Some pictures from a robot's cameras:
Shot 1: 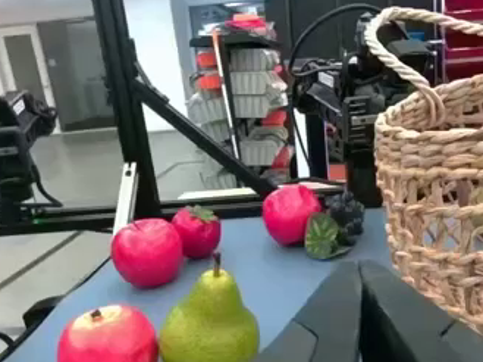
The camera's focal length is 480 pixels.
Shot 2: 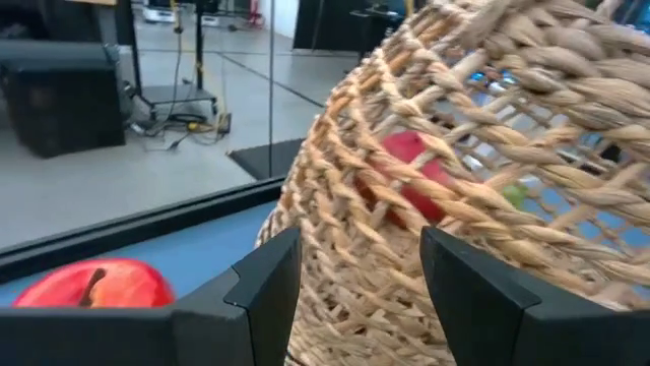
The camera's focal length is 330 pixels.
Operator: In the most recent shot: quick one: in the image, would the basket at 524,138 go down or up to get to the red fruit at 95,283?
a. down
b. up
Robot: a. down
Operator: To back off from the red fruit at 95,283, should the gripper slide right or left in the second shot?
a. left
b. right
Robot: b. right
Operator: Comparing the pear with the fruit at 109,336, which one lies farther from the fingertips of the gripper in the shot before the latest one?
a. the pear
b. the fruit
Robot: b. the fruit
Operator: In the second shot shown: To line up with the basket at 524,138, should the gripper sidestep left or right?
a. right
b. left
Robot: a. right
